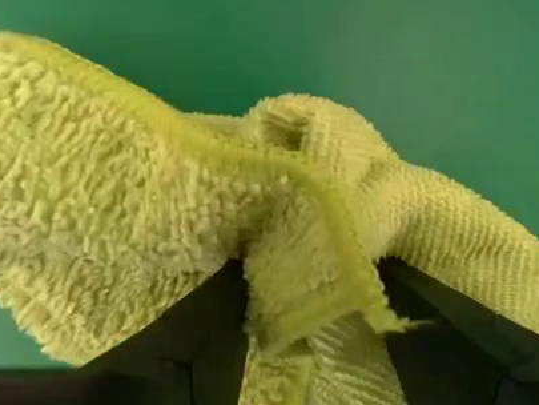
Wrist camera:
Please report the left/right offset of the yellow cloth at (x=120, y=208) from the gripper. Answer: 4.4 cm left
